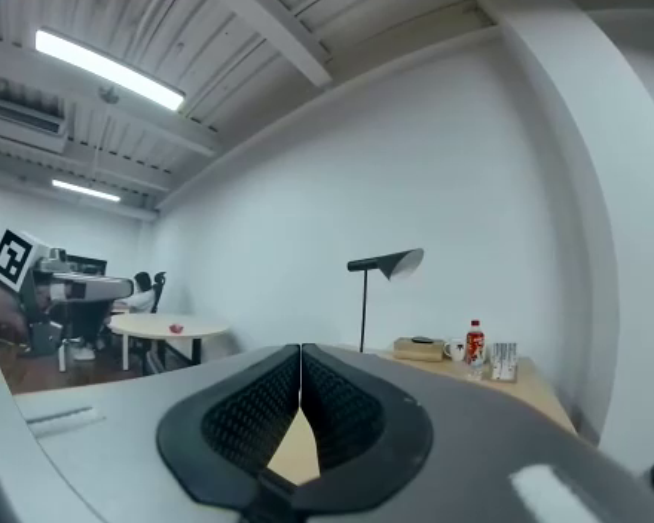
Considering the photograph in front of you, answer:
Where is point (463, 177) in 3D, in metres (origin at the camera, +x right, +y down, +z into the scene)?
(0.740, -0.431, 1.071)

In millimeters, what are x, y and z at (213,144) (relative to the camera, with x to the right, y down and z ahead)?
(-1439, -1477, 2396)

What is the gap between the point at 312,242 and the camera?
1.600 metres

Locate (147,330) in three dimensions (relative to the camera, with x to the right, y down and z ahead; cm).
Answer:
(-117.3, 49.6, 121.2)

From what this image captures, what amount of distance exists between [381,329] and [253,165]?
1.918 metres

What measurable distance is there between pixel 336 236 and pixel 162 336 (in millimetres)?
1317

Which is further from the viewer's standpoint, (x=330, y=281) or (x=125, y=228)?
(x=125, y=228)

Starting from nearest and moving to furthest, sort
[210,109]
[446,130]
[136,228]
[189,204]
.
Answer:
[446,130]
[210,109]
[189,204]
[136,228]

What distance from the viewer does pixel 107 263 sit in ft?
11.941

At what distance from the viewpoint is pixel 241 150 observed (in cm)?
222.8

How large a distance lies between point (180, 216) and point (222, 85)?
2.200 m

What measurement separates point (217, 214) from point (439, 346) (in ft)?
8.113

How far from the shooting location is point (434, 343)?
1.017 meters

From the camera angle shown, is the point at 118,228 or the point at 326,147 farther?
the point at 118,228

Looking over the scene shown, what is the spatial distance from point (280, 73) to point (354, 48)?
72.8 cm

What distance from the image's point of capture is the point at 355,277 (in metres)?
1.396

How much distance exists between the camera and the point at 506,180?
37.34 inches

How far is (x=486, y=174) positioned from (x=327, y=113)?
4.182 ft

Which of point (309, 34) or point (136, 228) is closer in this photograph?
point (309, 34)

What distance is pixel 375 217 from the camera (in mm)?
1348

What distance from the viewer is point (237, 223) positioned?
2150 mm

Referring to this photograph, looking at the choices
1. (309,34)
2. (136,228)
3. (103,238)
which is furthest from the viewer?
(136,228)

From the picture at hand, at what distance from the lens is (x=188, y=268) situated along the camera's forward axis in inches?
107.06
